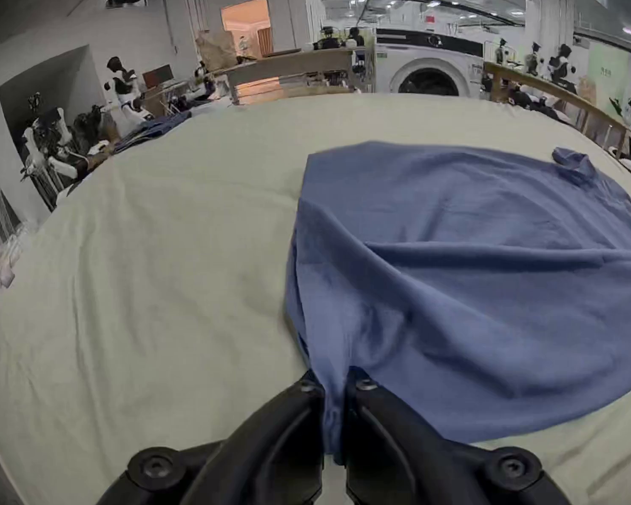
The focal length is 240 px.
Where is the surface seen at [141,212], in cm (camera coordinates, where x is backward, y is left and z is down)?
(-28.5, 24.5, -5.8)

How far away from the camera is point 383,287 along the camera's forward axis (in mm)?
172

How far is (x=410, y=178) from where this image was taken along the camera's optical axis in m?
0.270

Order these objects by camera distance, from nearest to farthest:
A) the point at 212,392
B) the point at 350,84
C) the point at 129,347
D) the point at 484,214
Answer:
the point at 212,392
the point at 129,347
the point at 484,214
the point at 350,84

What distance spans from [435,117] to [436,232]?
0.407 metres

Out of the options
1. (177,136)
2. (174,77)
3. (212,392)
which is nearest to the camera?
(212,392)

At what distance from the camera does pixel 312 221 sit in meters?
0.218

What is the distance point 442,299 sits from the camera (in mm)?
158

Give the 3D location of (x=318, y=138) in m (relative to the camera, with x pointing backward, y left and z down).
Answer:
(-0.371, -0.004, -0.186)

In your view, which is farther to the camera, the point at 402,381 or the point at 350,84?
the point at 350,84

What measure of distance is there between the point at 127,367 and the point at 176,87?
15.175 ft

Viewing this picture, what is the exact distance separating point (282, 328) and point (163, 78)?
5.747 m

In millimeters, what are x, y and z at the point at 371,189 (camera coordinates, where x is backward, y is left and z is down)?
(-264, -63, -71)

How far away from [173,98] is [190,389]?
4.447 m

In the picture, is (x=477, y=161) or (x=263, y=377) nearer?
(x=263, y=377)

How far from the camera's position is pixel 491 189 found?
243mm

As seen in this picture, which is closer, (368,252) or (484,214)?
(368,252)

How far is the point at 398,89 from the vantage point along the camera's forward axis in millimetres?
1026

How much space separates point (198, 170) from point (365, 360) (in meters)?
0.357

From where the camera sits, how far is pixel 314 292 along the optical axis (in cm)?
18.2

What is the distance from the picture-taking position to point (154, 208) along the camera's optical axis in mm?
283

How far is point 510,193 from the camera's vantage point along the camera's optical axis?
23.3 cm

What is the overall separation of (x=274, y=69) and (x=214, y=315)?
141.0cm
